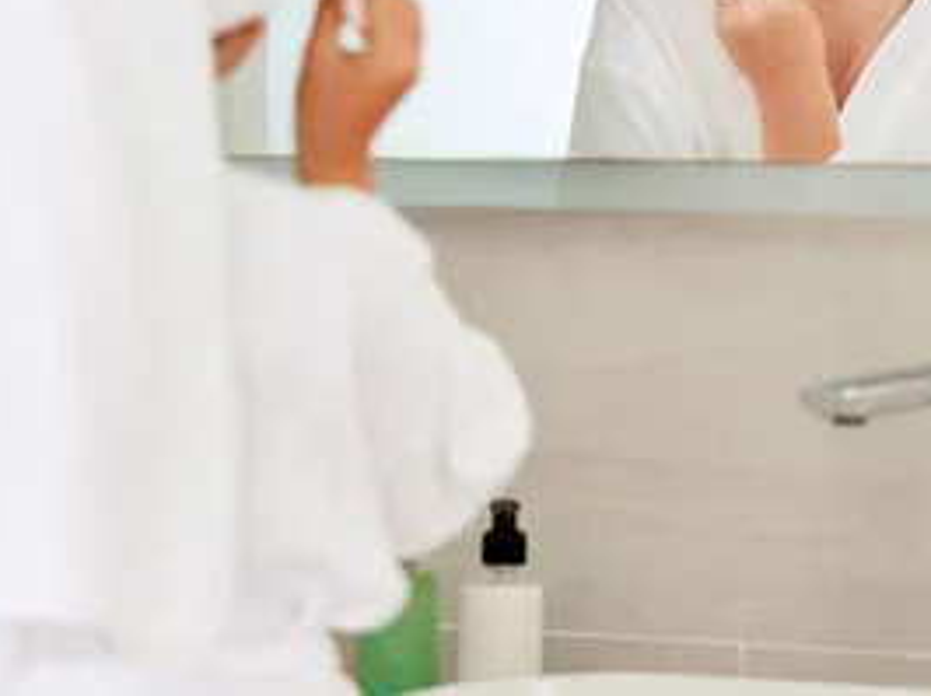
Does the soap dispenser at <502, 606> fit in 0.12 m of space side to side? yes
